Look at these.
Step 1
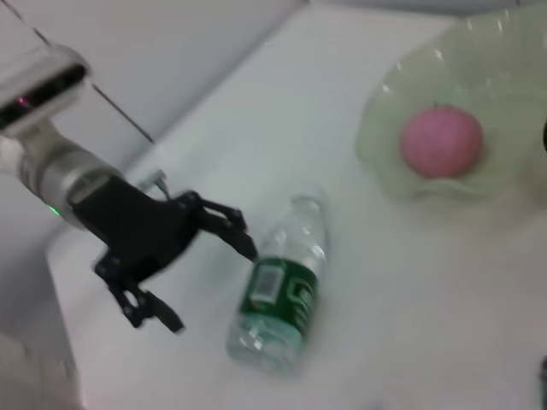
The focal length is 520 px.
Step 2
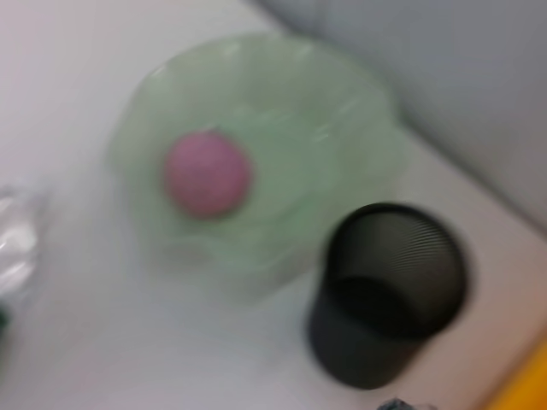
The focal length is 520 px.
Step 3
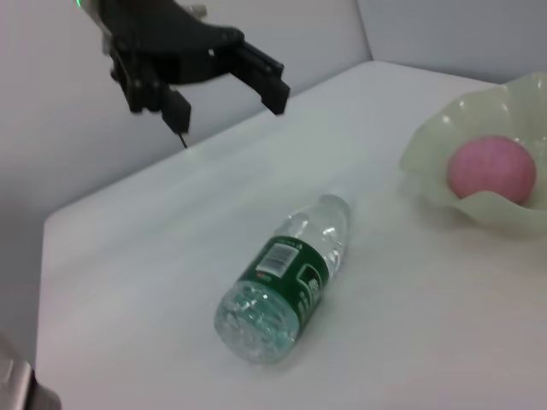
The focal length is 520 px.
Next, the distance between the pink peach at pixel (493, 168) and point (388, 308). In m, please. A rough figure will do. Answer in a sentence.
The real-world distance between the pink peach at pixel (493, 168) and point (388, 308) is approximately 0.13 m.
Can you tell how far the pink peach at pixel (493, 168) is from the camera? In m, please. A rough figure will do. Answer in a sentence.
As far as I can tell, the pink peach at pixel (493, 168) is 0.40 m from the camera.
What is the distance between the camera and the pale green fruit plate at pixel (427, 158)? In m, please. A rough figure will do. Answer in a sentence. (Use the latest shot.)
Measured from the camera, the pale green fruit plate at pixel (427, 158) is 0.46 m away.
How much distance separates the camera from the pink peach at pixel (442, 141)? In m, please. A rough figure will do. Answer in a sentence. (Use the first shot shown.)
The distance between the lens and the pink peach at pixel (442, 141) is 0.42 m.
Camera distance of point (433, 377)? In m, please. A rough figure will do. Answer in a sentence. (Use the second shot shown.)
Point (433, 377) sits 0.35 m from the camera.
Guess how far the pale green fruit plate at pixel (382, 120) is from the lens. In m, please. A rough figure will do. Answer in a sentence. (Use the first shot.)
The depth of the pale green fruit plate at pixel (382, 120) is 0.48 m.
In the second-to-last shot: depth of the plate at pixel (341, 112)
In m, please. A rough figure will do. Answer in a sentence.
The estimated depth of the plate at pixel (341, 112) from the camera is 0.44 m.
